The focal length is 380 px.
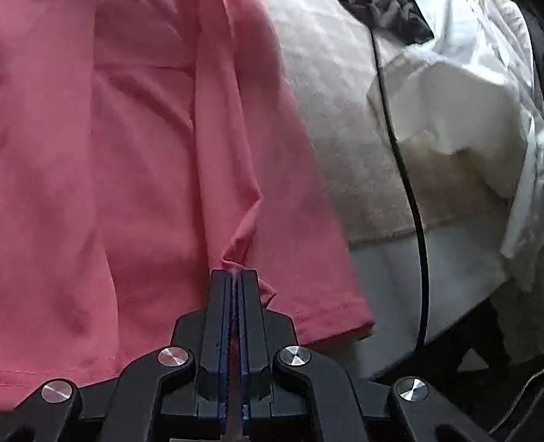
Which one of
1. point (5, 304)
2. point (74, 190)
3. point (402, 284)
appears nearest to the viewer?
point (5, 304)

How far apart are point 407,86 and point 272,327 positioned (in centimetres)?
24.1

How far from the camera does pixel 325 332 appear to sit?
15.4cm

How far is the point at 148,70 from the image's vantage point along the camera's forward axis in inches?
6.59

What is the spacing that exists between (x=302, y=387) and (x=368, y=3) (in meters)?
0.416

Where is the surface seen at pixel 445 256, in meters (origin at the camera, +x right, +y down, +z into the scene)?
(0.126, 0.028, 0.253)

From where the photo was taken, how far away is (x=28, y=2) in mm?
142

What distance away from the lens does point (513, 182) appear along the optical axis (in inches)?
12.70

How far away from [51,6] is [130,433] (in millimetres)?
198

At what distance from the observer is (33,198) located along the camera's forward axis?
0.377 feet

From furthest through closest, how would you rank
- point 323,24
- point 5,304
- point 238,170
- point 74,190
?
1. point 323,24
2. point 238,170
3. point 74,190
4. point 5,304

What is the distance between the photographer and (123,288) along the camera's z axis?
12.6 cm

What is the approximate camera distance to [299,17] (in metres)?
0.287

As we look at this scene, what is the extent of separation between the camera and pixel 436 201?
27.6 centimetres

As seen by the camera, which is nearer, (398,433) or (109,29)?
(398,433)

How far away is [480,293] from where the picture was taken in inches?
10.39

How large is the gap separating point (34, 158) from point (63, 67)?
0.170ft

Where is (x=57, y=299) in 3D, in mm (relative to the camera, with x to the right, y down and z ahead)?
(-70, 28, 109)

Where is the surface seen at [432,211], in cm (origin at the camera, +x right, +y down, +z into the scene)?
(12.1, -0.5, 26.7)

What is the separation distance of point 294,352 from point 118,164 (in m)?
0.104

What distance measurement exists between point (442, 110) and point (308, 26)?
0.426ft

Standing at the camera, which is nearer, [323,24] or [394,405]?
[394,405]

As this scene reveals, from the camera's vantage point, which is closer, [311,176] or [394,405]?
[394,405]
